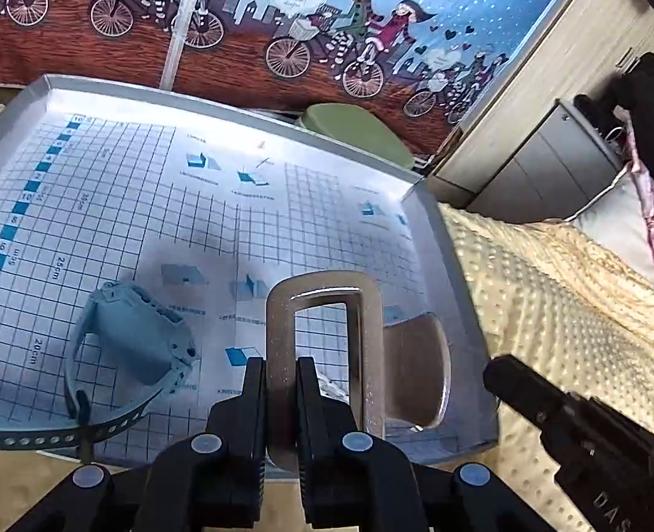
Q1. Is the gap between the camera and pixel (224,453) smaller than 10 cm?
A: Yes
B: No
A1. A

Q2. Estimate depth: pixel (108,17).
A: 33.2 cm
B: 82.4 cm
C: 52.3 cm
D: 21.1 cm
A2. C

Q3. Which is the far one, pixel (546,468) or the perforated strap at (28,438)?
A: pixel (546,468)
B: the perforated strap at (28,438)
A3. A

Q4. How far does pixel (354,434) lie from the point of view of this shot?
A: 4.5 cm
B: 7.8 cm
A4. B

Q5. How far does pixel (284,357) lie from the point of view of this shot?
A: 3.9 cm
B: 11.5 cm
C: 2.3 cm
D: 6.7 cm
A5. B

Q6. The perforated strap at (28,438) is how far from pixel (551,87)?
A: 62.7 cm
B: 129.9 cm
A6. B

